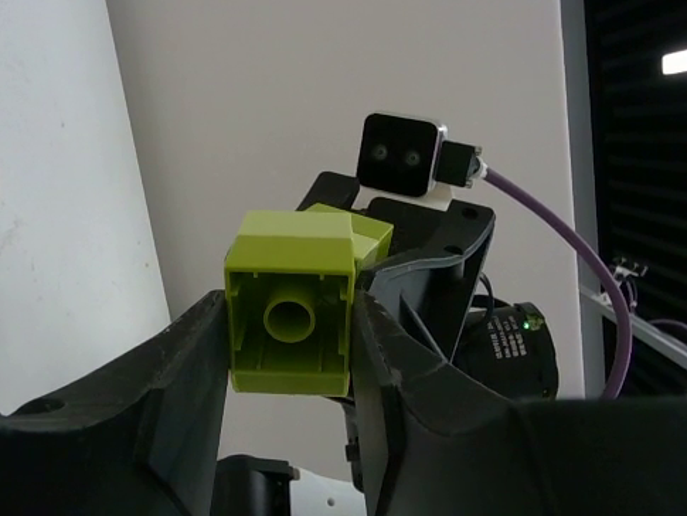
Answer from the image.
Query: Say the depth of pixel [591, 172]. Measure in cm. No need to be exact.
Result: 385 cm
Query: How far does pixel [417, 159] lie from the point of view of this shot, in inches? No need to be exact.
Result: 12 in
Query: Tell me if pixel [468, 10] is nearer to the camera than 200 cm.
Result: Yep
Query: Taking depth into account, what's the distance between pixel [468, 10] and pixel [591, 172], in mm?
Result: 3543 mm
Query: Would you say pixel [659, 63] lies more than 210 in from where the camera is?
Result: Nope
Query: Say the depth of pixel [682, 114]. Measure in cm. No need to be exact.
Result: 299 cm
